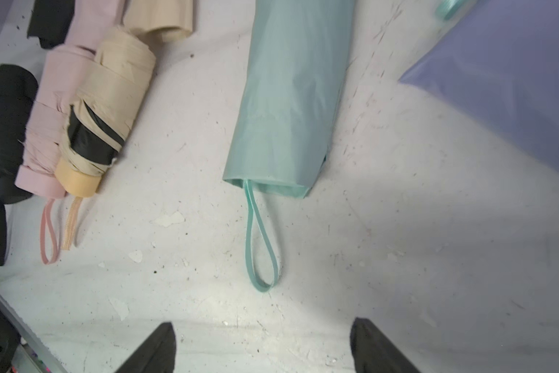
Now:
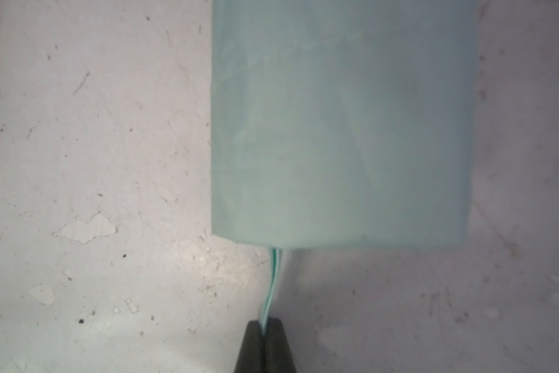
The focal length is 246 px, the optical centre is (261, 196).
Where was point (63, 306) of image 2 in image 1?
[146, 263]
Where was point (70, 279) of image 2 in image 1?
[154, 247]
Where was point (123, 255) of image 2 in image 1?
[186, 233]
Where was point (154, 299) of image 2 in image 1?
[198, 258]
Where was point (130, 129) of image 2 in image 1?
[200, 170]
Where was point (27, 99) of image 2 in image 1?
[152, 153]
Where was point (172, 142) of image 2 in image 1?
[220, 177]
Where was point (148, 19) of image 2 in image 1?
[216, 122]
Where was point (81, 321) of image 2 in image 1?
[155, 271]
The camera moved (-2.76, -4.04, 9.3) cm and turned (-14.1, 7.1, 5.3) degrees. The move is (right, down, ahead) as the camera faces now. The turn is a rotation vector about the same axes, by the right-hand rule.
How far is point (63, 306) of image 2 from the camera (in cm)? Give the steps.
Same point in image 1: (146, 263)
Lens distortion: small, but non-square pixels can throw off triangulation
Estimated depth ≈ 12.7 cm
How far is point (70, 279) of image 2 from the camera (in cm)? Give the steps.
Same point in image 1: (154, 247)
Lens distortion: small, but non-square pixels can throw off triangulation
Estimated depth ≈ 12.4 cm
